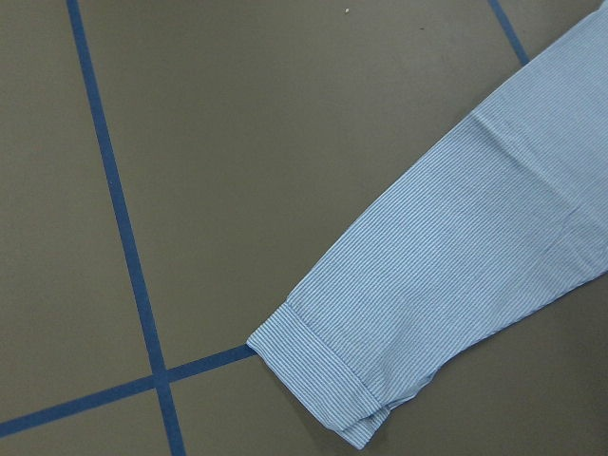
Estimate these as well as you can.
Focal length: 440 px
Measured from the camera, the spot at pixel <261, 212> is 372 millimetres away.
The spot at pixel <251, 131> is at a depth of 390 millimetres.
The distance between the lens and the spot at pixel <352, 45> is 423 millimetres.
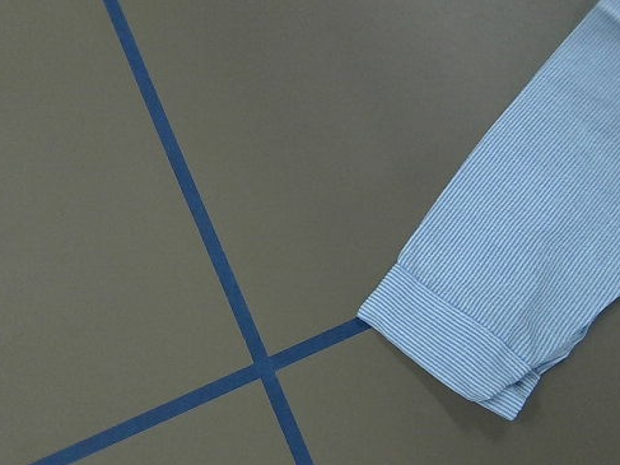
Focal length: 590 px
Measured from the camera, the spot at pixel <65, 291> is 389 millimetres away.
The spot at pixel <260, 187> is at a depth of 406 millimetres.
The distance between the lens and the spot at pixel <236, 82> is 426 millimetres.
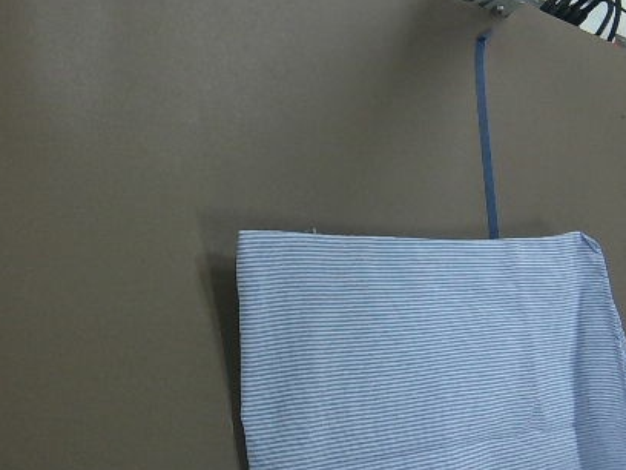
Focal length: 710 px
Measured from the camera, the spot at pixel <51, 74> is 373 millimetres away.
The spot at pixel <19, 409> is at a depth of 321 millimetres.
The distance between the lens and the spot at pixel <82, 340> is 345 millimetres.
